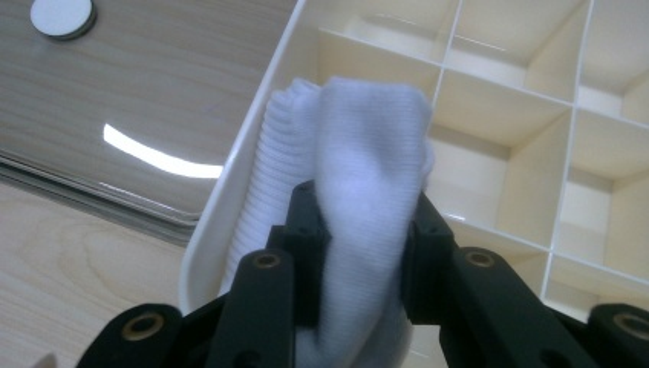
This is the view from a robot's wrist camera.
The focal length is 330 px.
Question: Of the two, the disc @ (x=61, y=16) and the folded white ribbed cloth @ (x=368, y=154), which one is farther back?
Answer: The disc

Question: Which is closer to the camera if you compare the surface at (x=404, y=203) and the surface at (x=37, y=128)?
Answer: The surface at (x=404, y=203)

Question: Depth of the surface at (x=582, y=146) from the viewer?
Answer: Around 16 cm

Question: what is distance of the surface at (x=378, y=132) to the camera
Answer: Around 9 cm

